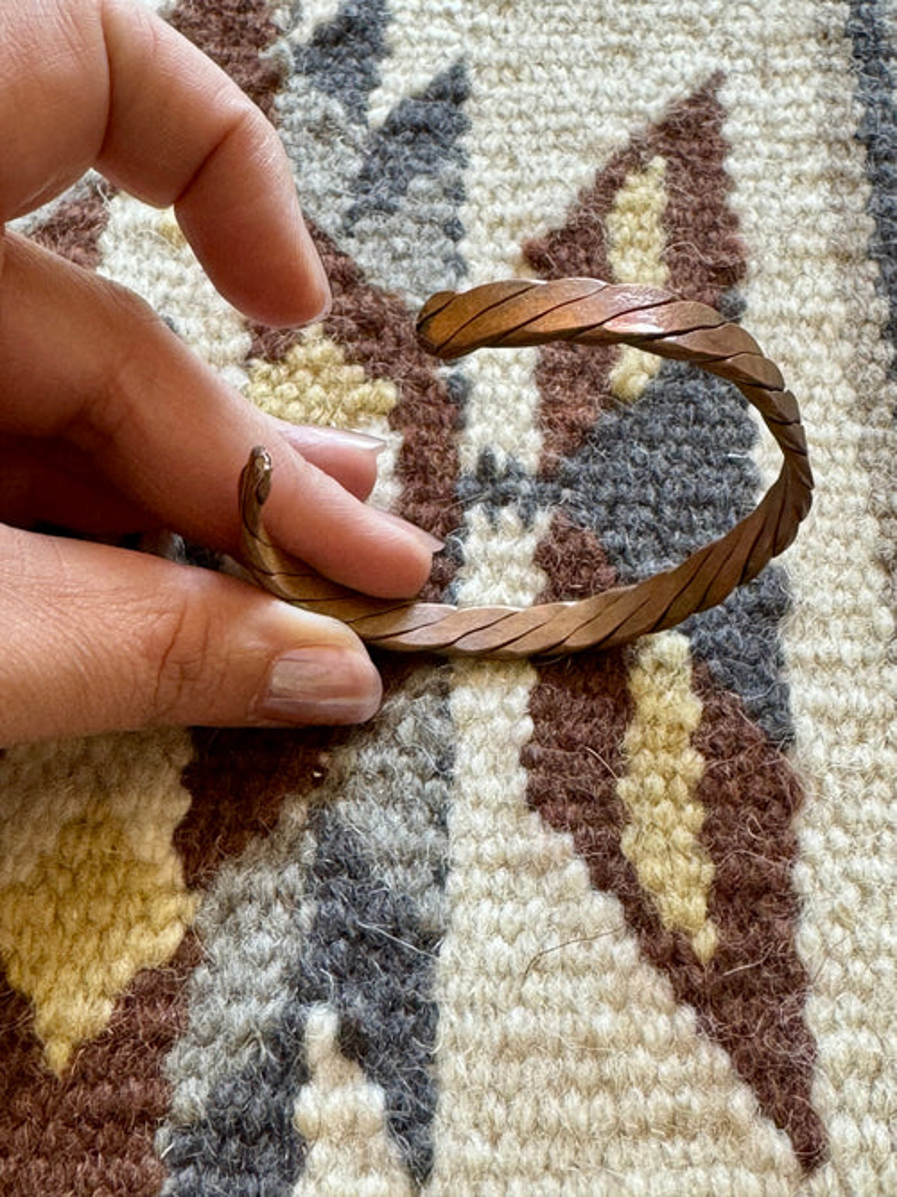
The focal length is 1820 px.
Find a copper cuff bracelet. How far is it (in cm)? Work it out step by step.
Location: (607, 607)
Edge pixels: (305, 607), (779, 375)
Apparent span = sqrt((779 - 305)**2 + (607 - 375)**2) = 528 px
Physical span ~ 5.7 cm
Depth = focal length * physical span / apparent span = 1820 * 5.7 / 528 = 19.6 cm
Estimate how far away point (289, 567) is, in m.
0.209
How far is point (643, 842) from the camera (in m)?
0.204
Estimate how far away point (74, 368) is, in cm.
20.8
